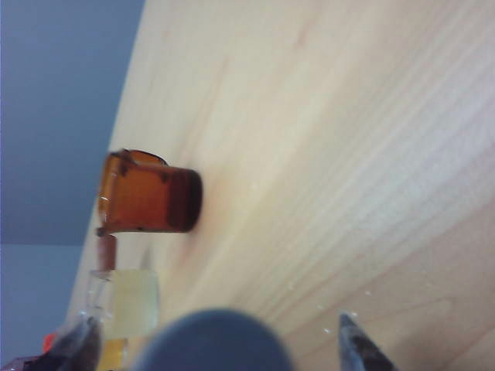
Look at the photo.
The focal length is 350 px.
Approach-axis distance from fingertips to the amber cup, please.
about 13.2 cm
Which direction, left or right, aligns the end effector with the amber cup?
left
